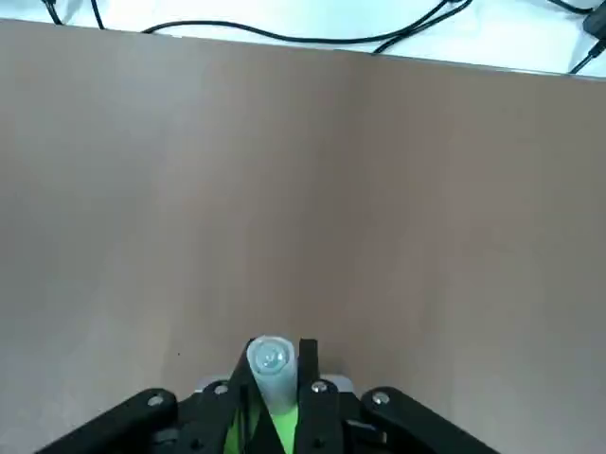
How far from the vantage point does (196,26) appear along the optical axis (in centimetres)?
39.3

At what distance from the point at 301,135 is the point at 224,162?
0.249 ft

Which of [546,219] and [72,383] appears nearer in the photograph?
[72,383]

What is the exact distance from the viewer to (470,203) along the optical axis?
32.0cm

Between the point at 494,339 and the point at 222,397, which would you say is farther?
the point at 494,339

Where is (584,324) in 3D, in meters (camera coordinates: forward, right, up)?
(0.287, 0.221, -0.076)

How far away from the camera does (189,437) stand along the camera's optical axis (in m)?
0.082

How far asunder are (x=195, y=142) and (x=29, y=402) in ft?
0.831

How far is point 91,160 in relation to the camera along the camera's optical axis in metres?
0.347

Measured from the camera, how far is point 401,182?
328 mm

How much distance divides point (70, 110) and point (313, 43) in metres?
0.256

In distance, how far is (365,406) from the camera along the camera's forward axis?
0.103 m

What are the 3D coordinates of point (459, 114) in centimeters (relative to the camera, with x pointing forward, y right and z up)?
(34.6, 14.8, 10.8)

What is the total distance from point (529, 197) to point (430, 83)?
0.466ft

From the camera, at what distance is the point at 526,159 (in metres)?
0.330

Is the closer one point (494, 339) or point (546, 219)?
point (494, 339)

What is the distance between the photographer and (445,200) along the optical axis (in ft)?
1.055

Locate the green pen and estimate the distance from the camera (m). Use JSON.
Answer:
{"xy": [282, 422], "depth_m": 0.133}
